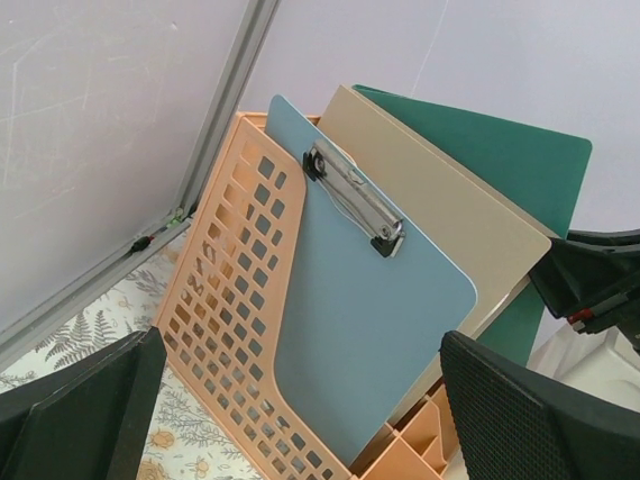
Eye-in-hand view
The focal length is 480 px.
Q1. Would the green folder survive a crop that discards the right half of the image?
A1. No.

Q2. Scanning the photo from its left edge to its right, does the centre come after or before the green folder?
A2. Before.

